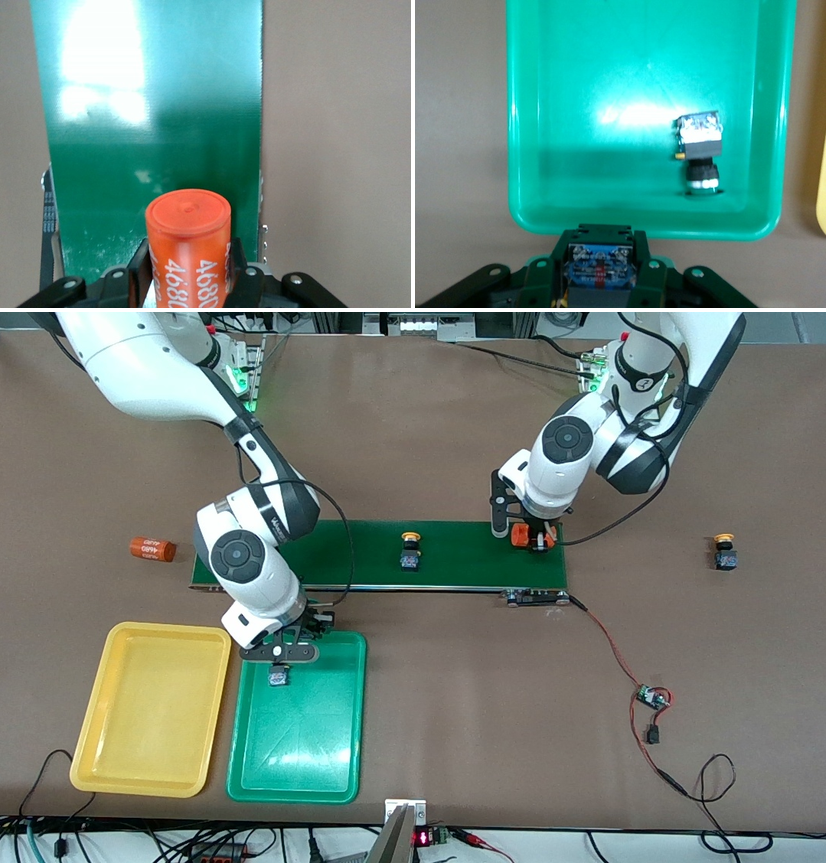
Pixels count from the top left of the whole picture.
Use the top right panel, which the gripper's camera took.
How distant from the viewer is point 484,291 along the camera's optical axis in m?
0.097

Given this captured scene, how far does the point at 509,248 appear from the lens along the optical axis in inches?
10.35

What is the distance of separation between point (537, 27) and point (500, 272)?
220mm

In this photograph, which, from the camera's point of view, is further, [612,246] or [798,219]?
[798,219]

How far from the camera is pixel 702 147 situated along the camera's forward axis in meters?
0.217

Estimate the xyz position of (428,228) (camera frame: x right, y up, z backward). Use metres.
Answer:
(-0.209, -0.079, -0.265)

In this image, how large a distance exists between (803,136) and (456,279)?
15.33 inches

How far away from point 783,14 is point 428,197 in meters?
0.387

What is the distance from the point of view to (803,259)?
9.85 inches

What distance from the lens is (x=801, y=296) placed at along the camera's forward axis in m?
0.254

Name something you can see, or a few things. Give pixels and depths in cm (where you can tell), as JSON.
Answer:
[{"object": "yellow tray", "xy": [822, 205]}, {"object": "green tray", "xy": [608, 77], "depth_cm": 24.2}, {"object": "green-capped button", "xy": [699, 151], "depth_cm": 21.7}]

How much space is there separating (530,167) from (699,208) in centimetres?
17.3

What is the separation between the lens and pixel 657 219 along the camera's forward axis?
0.789 feet

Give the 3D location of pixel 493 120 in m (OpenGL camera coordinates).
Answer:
(-0.131, 0.036, -0.252)

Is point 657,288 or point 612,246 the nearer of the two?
point 657,288

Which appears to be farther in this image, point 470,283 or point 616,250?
point 616,250

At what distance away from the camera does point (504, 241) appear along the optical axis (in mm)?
263

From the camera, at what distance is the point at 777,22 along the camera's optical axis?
216 mm
